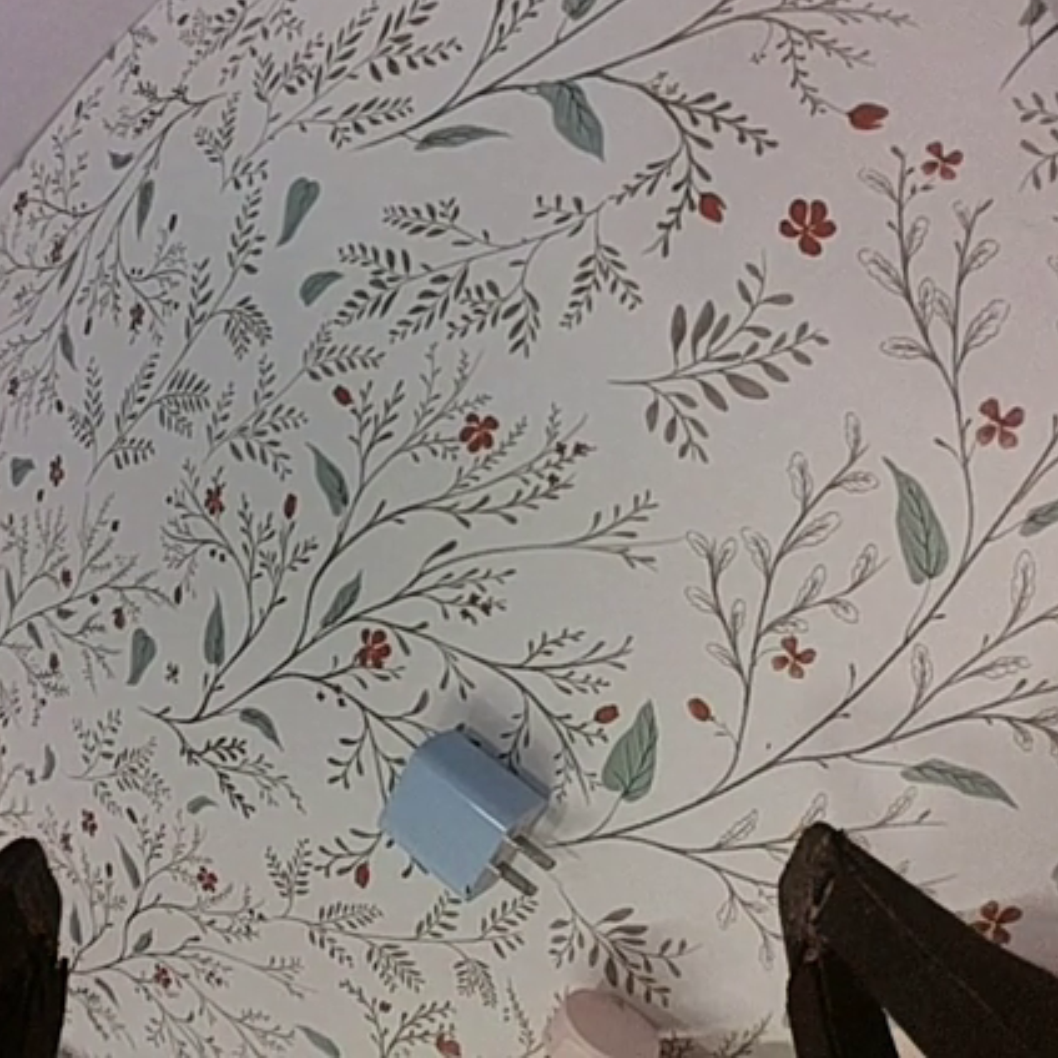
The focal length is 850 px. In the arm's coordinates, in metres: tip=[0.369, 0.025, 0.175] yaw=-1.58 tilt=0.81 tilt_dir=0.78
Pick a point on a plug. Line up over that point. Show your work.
Plug: pixel (460, 809)
Spot straight below the gripper: (764, 677)
Gap right in the picture ≈ -0.090 m
Gap up in the picture ≈ -0.043 m
Picture right, in the arm's axes = (cos(yaw), sin(yaw)) = (cos(-1.58), sin(-1.58)) = (-0.009, -1.000)
Picture up, in the arm's axes = (-sin(yaw), cos(yaw)) = (1.000, -0.009)
Move = gap right * picture right + gap up * picture up = -0.090 * (-0.009, -1.000) + (-0.043) * (1.000, -0.009) = (-0.042, 0.090) m
Target = tip + move = (0.369, 0.025) + (-0.042, 0.090) = (0.327, 0.115) m
Distance to move = sqrt((-0.042)^2 + 0.090^2) = 0.099 m
Lined up to begin with (within 0.02 m)? 0.099 >= 0.02, so no
